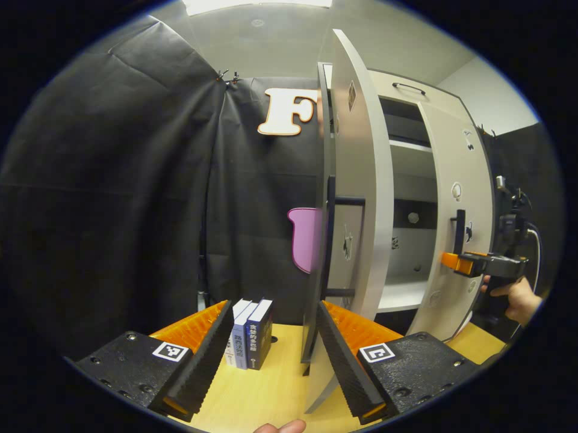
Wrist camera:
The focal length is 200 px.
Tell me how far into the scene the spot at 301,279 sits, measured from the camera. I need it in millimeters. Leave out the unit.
693

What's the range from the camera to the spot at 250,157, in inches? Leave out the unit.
27.6

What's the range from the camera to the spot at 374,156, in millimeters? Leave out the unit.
153

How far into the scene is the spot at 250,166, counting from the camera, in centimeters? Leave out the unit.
70.1

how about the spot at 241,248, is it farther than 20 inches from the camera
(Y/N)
Y

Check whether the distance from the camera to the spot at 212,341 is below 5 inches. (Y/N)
Y

